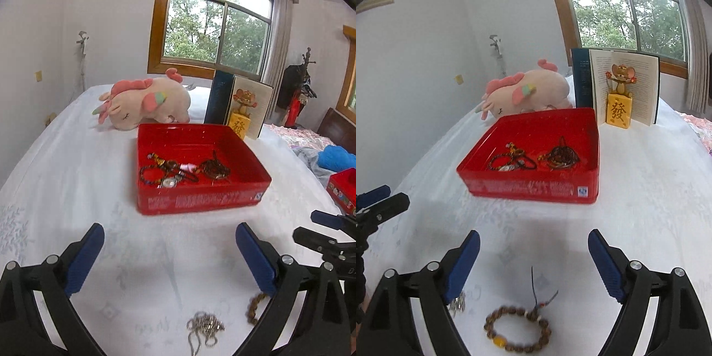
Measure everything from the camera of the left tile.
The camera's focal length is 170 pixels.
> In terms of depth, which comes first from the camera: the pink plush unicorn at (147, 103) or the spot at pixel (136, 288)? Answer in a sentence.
Between the pink plush unicorn at (147, 103) and the spot at pixel (136, 288), the one more in the foreground is the spot at pixel (136, 288).
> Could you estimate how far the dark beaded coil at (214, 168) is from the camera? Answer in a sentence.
The dark beaded coil at (214, 168) lies at roughly 387 mm from the camera.
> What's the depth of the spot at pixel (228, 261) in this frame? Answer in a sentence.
In this image, the depth of the spot at pixel (228, 261) is roughly 233 mm.
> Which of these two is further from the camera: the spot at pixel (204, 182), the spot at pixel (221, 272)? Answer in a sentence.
Ranking the spot at pixel (204, 182) and the spot at pixel (221, 272) by depth, the farther comes out as the spot at pixel (204, 182).
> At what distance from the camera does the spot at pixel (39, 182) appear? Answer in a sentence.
In this image, the depth of the spot at pixel (39, 182) is roughly 302 mm.
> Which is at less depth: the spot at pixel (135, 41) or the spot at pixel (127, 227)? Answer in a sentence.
Between the spot at pixel (135, 41) and the spot at pixel (127, 227), the lens is nearest to the spot at pixel (127, 227).
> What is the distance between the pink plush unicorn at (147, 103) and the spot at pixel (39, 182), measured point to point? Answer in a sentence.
Taking depth into account, the pink plush unicorn at (147, 103) and the spot at pixel (39, 182) are 358 mm apart.
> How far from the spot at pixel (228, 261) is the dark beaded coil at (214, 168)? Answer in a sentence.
The segment joining the dark beaded coil at (214, 168) and the spot at pixel (228, 261) has a length of 215 mm.
